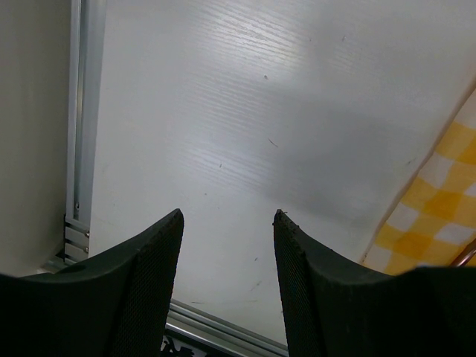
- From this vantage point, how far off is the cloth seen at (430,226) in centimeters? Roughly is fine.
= 25
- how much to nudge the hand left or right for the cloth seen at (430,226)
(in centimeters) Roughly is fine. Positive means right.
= 17
